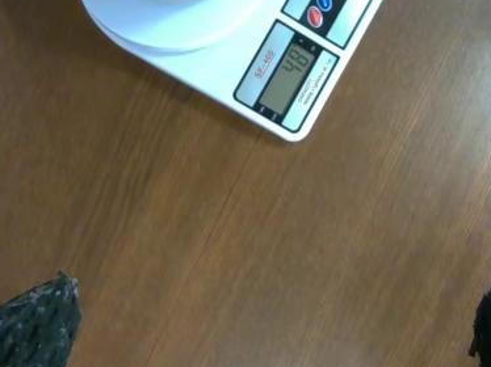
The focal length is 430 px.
Q1. If we only count the gripper's forward direction, how far is the display from the fingertips?
A1. ~24.8 cm.

Q2. If we only count the gripper's forward direction, how far is the scale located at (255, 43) from the fingertips?
A2. ~24.8 cm.

Q3. hmm, the display... left of my hand or right?
A3. Right.

Q4. In order to align with the scale, should the arm translate left or right?
A4. Left.

